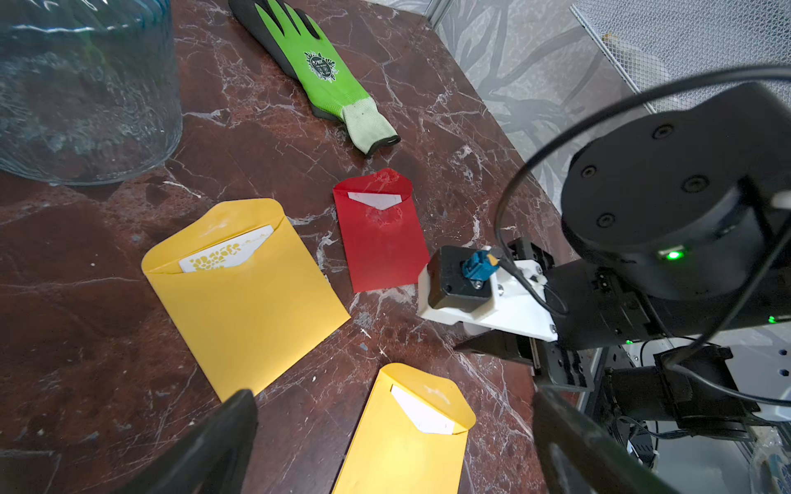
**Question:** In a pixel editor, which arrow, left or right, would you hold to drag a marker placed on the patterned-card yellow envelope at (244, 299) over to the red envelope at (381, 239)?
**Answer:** right

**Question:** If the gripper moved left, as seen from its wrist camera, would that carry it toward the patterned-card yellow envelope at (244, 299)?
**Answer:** yes

